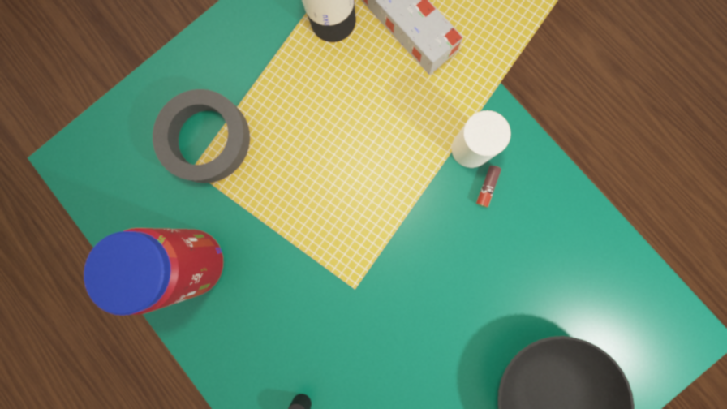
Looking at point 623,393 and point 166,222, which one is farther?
point 166,222

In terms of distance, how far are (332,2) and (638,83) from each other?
105.8 cm

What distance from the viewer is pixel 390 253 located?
1.492ft

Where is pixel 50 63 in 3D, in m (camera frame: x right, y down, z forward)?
(-0.979, -0.440, 1.150)

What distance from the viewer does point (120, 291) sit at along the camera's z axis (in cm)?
33.8

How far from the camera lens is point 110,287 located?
0.34 meters

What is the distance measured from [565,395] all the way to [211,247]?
0.45 meters

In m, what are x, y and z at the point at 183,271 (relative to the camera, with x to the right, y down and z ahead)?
(-0.180, 0.067, 0.367)

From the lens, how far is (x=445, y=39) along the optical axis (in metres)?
0.43

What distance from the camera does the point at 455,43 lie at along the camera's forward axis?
433mm

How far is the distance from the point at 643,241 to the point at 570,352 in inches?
6.32

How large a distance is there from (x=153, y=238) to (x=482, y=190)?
36.0cm

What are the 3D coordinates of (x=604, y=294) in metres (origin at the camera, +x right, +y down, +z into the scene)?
(0.287, 0.107, 0.438)

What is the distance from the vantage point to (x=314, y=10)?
41.4 centimetres

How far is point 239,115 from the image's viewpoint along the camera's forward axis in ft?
1.48

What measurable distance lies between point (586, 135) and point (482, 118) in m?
0.84

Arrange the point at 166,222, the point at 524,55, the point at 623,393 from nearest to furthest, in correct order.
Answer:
the point at 623,393 → the point at 166,222 → the point at 524,55

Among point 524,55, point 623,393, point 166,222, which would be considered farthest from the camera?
point 524,55

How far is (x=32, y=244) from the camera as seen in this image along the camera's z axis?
110.6 centimetres

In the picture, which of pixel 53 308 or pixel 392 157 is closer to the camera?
pixel 392 157

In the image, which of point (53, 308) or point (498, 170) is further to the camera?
point (53, 308)

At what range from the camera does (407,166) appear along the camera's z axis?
1.507 feet

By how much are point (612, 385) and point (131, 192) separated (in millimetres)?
621
